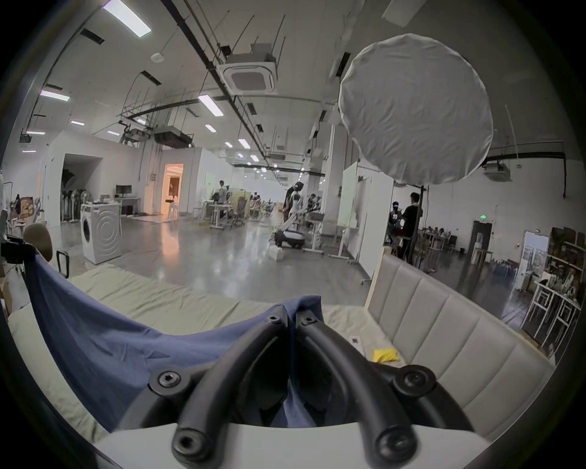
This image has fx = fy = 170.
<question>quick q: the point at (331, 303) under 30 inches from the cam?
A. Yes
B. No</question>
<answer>B</answer>
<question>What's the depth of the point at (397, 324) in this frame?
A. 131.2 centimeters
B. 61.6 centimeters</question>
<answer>B</answer>
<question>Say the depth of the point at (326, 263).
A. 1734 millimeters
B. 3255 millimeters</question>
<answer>B</answer>
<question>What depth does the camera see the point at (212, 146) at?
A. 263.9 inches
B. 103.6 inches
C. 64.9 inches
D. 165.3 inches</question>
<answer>A</answer>
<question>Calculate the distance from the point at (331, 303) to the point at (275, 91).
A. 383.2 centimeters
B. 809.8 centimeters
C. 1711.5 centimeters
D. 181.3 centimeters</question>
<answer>A</answer>
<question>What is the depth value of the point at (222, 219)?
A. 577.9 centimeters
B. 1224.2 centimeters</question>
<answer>A</answer>
